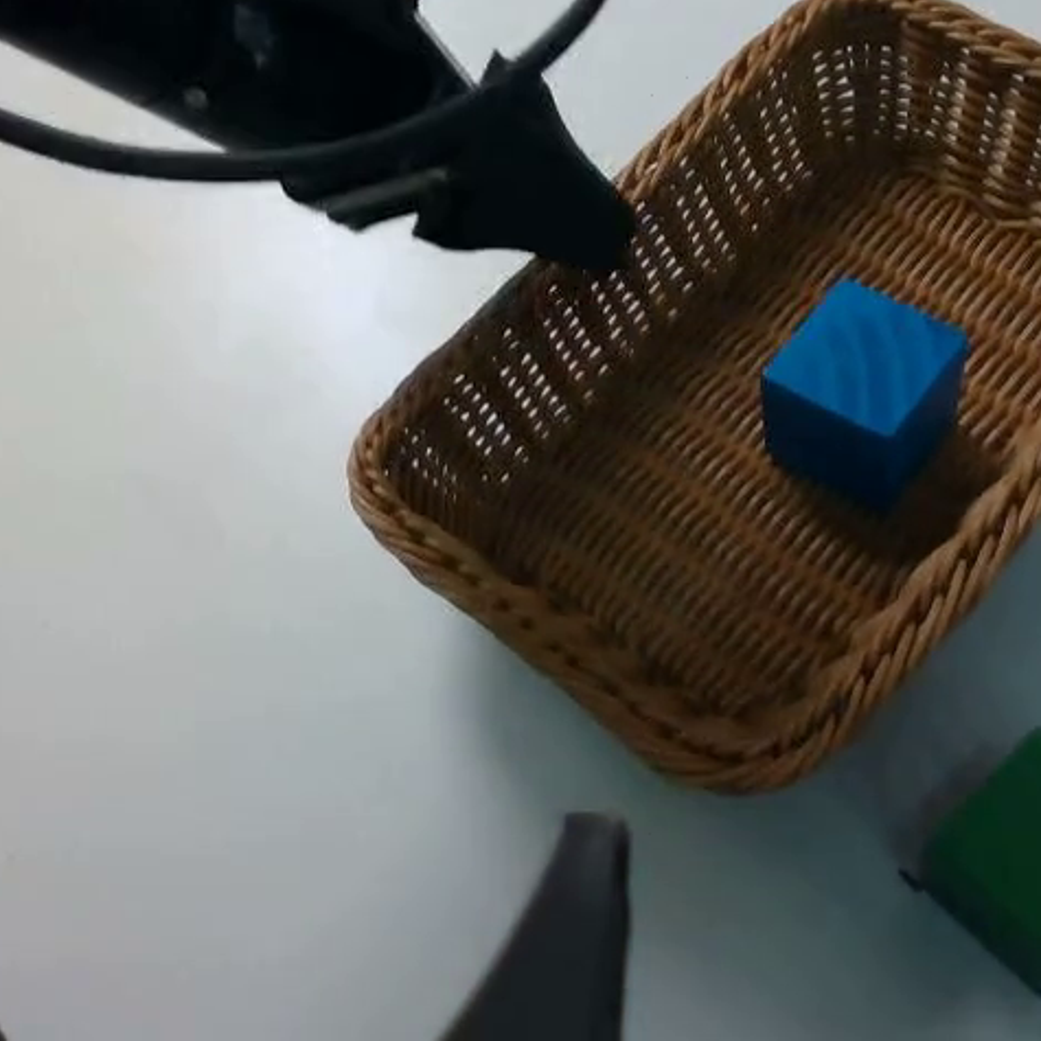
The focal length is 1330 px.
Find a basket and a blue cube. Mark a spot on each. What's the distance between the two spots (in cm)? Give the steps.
Basket: pixel (568, 472), depth ~ 50.2 cm
Blue cube: pixel (860, 393), depth ~ 43.3 cm
Difference in the image plane ~ 9.7 cm
Depth difference = 50.2 - 43.3 = 6.9 cm
Straight-line distance = sqrt(difference in the image plane**2 + depth difference**2) = sqrt(9.7**2 + 6.9**2) = 11.9 cm
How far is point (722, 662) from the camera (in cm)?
45.5
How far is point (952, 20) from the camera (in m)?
0.51
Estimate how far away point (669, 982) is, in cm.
42.0
